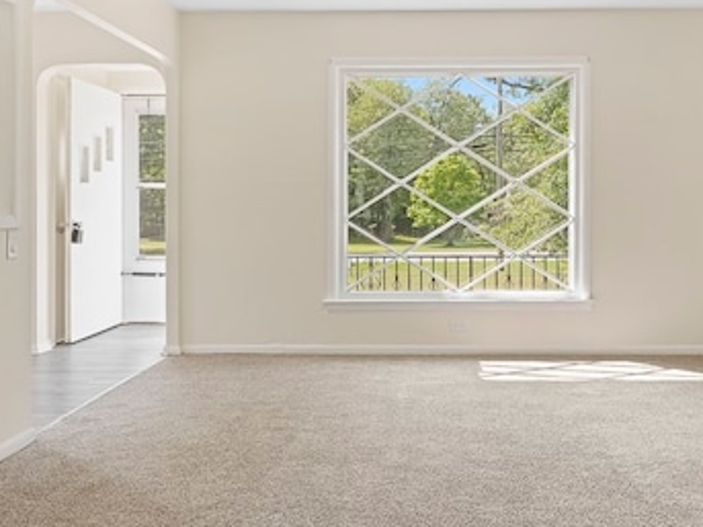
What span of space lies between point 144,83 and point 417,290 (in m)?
3.44

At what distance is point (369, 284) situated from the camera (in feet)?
21.0

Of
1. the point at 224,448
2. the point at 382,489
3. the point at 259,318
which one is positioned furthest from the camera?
the point at 259,318

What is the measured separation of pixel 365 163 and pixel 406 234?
2.00 ft

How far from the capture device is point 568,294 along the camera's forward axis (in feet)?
20.3

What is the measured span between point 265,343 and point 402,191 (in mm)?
1480

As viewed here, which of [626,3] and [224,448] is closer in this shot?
[224,448]

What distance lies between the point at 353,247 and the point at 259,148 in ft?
3.23

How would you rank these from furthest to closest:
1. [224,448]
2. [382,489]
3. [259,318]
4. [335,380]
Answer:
1. [259,318]
2. [335,380]
3. [224,448]
4. [382,489]

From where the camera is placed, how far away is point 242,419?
438cm

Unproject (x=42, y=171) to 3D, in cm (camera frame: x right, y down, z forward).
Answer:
(-235, -71, 678)

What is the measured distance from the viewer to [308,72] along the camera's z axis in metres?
6.17

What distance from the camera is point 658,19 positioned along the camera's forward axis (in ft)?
19.5

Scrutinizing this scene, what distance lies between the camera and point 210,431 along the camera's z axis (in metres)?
4.16

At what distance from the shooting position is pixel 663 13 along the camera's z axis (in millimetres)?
5934

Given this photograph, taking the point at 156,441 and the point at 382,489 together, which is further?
the point at 156,441

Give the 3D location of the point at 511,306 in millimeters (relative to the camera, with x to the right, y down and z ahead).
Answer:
(1140, 305, 6152)

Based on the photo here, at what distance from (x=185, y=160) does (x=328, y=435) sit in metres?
2.91

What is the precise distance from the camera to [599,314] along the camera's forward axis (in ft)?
20.0

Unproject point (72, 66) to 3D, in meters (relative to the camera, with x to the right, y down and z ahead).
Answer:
(-2.13, -1.51, 6.74)

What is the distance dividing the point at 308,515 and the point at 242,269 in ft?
11.3

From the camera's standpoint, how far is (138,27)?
531cm

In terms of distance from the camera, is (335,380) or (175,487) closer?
(175,487)
